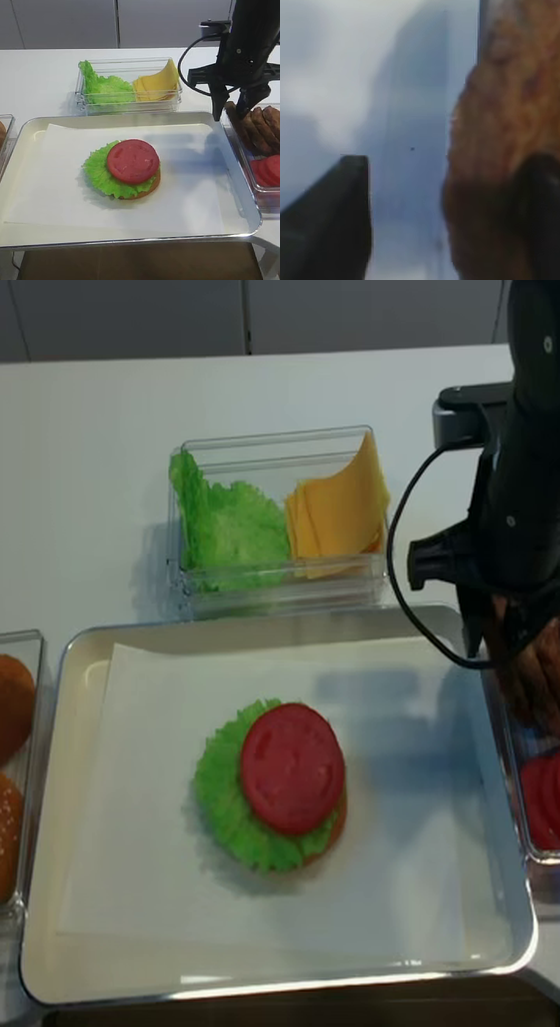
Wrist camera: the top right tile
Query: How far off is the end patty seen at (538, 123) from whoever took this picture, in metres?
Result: 0.110
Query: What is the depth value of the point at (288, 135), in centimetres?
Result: 19.1
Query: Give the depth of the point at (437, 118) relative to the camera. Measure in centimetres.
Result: 18.7
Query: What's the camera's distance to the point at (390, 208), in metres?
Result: 0.200
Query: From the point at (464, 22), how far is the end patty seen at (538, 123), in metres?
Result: 0.074
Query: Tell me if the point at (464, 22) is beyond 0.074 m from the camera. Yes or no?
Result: yes
